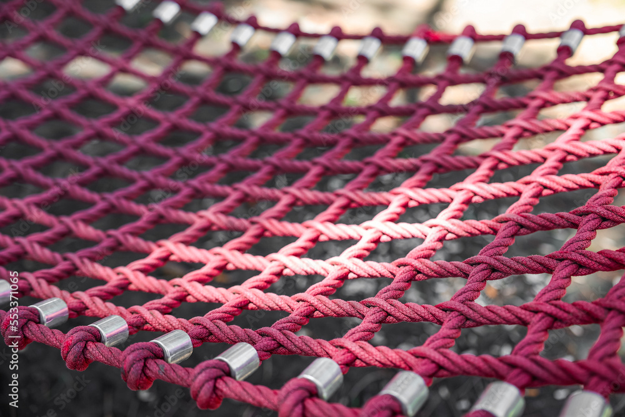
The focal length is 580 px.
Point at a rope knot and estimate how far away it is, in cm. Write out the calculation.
Location: (208, 383)
Edges: (202, 409), (214, 359)
Size in pixels = √((214 − 202)² + (409 − 359)²) = 51 px
Real size ≈ 4.4 cm
Depth = focal length × real size / size in pixels = 580 × 4.4 / 51 = 50.0 cm
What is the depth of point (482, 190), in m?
0.639
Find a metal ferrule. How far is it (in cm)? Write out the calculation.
Location: (240, 360)
Edges: (223, 352), (257, 367)
Size in pixels = √((257 − 223)² + (367 − 352)²) = 37 px
Real size ≈ 3.3 cm
Depth = focal length × real size / size in pixels = 580 × 3.3 / 37 = 51.7 cm
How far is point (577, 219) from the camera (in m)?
0.570
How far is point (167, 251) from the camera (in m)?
0.676
